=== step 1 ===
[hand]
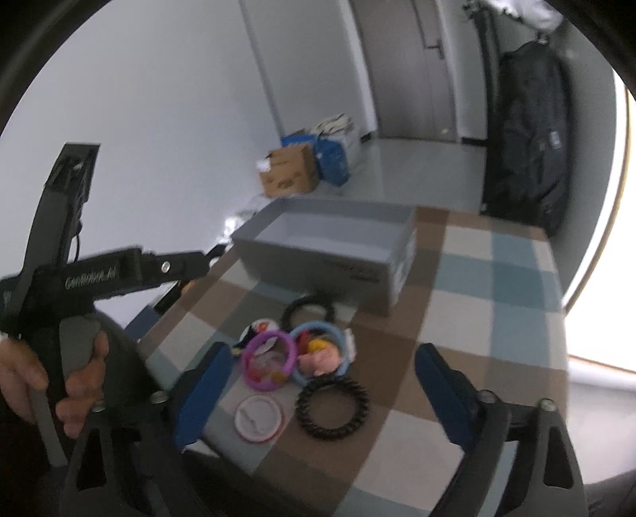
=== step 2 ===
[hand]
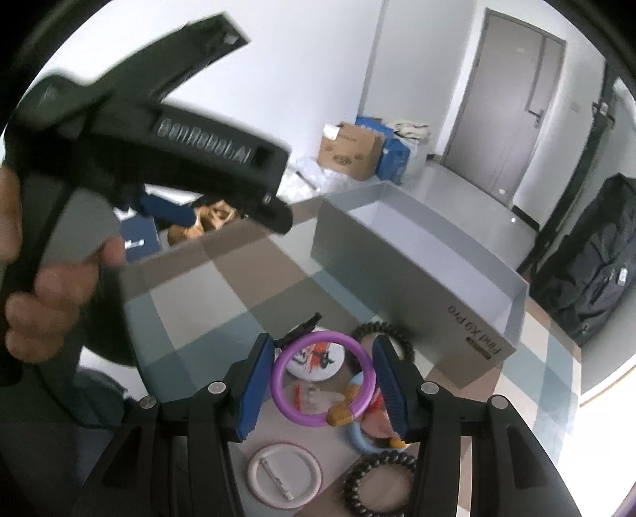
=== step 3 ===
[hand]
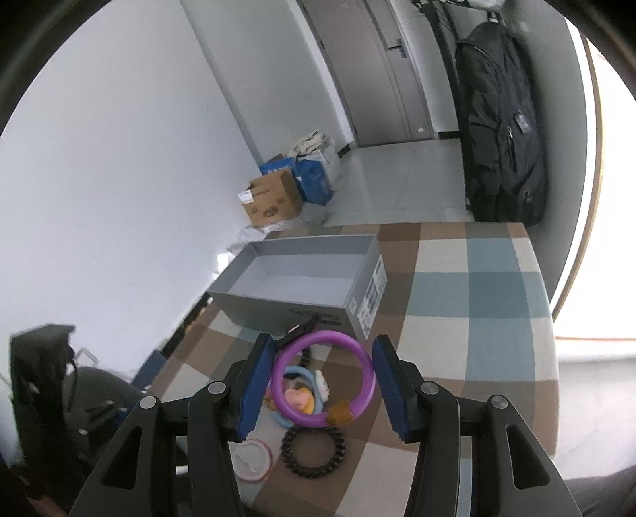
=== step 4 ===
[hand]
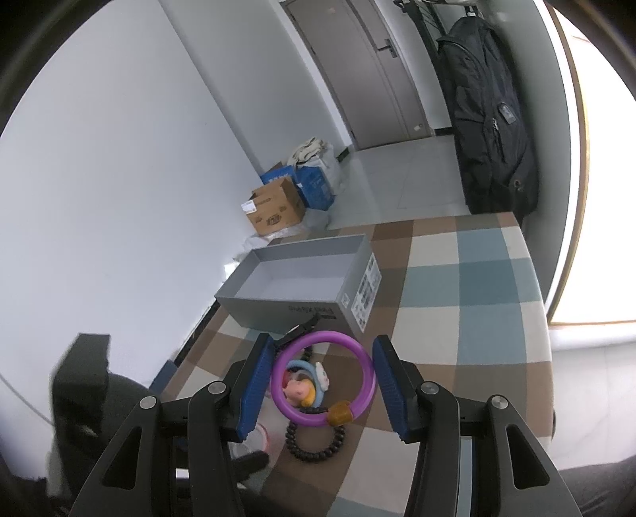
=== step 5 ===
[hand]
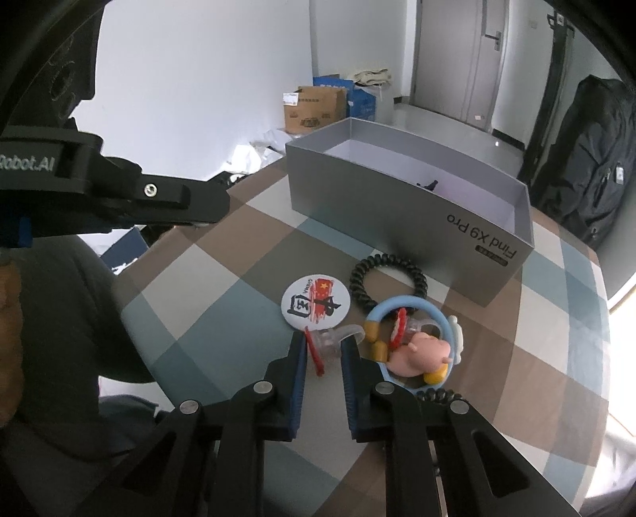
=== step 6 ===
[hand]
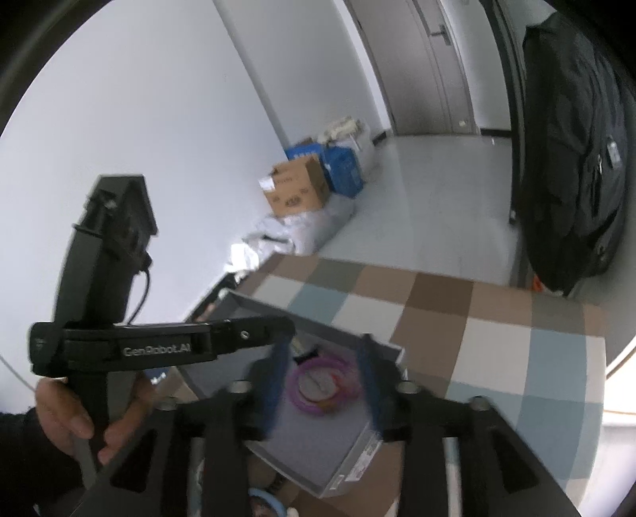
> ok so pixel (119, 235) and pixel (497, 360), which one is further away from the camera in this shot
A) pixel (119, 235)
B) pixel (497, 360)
B) pixel (497, 360)
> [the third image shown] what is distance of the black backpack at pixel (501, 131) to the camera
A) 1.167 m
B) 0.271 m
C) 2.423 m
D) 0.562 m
B) 0.271 m
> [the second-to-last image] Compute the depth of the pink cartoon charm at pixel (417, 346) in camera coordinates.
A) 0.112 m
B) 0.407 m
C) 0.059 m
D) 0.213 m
A) 0.112 m
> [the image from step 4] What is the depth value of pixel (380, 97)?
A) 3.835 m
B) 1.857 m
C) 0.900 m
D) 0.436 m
B) 1.857 m
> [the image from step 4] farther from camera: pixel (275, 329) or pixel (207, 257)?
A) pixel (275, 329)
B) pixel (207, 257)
B) pixel (207, 257)
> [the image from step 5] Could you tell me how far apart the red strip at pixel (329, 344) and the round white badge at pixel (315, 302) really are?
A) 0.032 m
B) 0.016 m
A) 0.032 m
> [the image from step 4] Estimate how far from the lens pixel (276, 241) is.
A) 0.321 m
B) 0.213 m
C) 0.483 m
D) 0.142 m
C) 0.483 m
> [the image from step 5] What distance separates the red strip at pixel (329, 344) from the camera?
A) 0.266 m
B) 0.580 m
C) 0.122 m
C) 0.122 m
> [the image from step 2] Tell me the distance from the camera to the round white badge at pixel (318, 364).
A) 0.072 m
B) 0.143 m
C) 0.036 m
B) 0.143 m
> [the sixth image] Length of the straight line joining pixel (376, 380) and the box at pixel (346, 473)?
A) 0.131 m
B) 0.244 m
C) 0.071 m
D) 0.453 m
C) 0.071 m
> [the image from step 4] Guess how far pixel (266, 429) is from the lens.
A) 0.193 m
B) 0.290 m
A) 0.193 m
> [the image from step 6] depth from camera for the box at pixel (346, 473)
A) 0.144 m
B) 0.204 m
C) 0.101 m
C) 0.101 m
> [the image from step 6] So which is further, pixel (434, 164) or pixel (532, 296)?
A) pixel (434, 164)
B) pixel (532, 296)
A) pixel (434, 164)
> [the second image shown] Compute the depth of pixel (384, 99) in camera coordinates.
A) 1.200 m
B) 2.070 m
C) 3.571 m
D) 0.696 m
A) 1.200 m
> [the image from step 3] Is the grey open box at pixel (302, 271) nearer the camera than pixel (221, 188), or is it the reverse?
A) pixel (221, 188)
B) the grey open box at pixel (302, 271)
B) the grey open box at pixel (302, 271)
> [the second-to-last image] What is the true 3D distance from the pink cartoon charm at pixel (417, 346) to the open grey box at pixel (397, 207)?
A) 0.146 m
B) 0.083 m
B) 0.083 m
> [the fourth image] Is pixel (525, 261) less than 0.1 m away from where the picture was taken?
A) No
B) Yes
A) No
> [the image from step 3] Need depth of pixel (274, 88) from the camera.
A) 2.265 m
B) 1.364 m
B) 1.364 m
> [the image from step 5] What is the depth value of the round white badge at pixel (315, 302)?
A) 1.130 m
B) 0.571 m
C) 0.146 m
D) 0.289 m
C) 0.146 m
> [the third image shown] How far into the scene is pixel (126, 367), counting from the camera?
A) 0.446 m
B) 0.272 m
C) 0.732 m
C) 0.732 m
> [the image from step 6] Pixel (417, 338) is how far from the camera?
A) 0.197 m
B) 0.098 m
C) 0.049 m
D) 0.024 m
A) 0.197 m
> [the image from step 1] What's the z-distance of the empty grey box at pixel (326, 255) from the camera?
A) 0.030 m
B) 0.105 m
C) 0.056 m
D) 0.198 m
D) 0.198 m
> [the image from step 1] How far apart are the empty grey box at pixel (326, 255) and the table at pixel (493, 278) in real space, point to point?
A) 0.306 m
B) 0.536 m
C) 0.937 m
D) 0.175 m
D) 0.175 m
